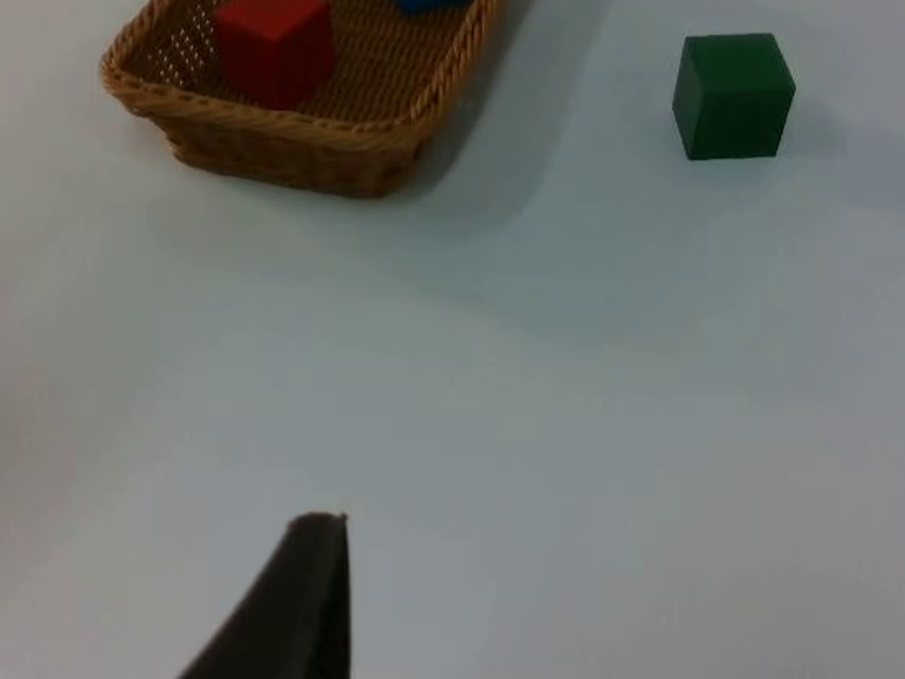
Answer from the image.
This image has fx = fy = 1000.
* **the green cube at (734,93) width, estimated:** 7 cm
